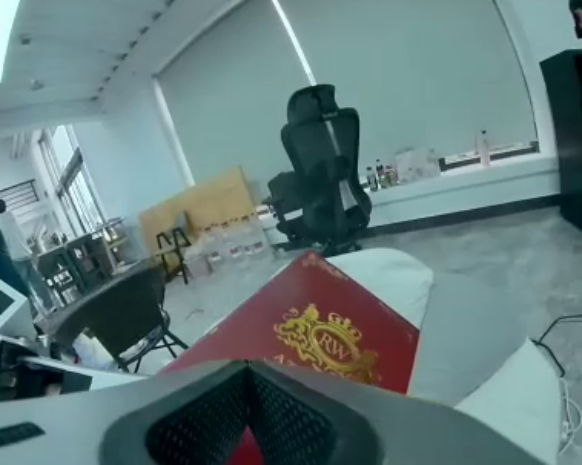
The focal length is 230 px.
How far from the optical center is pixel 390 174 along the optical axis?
188.3 centimetres

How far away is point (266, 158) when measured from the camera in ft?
7.65

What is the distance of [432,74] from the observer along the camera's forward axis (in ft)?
5.08

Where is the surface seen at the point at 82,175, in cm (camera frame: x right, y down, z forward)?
(-437.1, -130.4, 367.7)

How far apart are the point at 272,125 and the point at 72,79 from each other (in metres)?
2.59

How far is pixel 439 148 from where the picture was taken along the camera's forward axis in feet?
5.73

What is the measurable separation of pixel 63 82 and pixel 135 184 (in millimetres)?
1721

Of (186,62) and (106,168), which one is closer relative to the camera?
(186,62)

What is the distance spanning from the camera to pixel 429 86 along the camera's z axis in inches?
62.95

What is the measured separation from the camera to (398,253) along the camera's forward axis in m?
0.60

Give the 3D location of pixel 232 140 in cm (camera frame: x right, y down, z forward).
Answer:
(-60.9, -100.8, 236.9)

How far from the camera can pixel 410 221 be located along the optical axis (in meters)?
1.90

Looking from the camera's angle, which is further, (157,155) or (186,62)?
(157,155)

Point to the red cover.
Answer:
(330, 341)

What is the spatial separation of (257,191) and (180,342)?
188.6cm

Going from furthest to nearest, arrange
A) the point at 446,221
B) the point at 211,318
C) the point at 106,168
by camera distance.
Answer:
the point at 106,168, the point at 446,221, the point at 211,318

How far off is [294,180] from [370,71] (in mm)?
1178

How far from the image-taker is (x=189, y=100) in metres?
2.34
